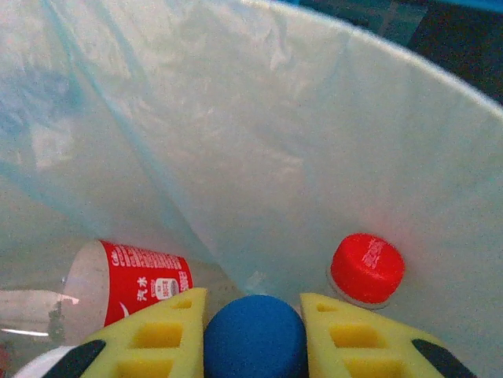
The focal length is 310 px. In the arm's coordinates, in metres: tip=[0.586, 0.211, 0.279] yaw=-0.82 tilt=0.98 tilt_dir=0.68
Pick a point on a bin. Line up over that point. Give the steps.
Bin: pixel (259, 131)
Going straight down, the gripper lands at: (257, 306)
Offset right in the image ≈ 0.001 m
Offset up in the image ≈ 0.062 m
Image right, in the arm's axes = (cos(yaw), sin(yaw)) = (cos(-0.82), sin(-0.82)) = (0.682, -0.731)
Image up, in the arm's axes = (-sin(yaw), cos(yaw)) = (0.731, 0.682)
Move = offset right × image right + offset up × image up = 0.001 × (0.682, -0.731) + 0.062 × (0.731, 0.682) = (0.046, 0.042) m
Goal = tip + move = (0.586, 0.211) + (0.046, 0.042) = (0.632, 0.253) m
Length of the move = √(0.046² + 0.042²) = 0.062 m
Already lined up (within 0.02 m)? 0.062 ≥ 0.02, so no
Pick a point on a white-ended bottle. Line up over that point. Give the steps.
White-ended bottle: pixel (67, 287)
Going straight down, the gripper lands at: (257, 306)
Offset right in the image ≈ -0.080 m
Offset up in the image ≈ 0.014 m
Image right, in the arm's axes = (cos(yaw), sin(yaw)) = (cos(-0.82), sin(-0.82)) = (0.682, -0.731)
Image up, in the arm's axes = (-sin(yaw), cos(yaw)) = (0.731, 0.682)
Move = offset right × image right + offset up × image up = -0.080 × (0.682, -0.731) + 0.014 × (0.731, 0.682) = (-0.044, 0.068) m
Goal = tip + move = (0.586, 0.211) + (-0.044, 0.068) = (0.542, 0.279) m
Length of the move = √((-0.044)² + 0.068²) = 0.081 m
Already lined up (within 0.02 m)? 0.081 ≥ 0.02, so no
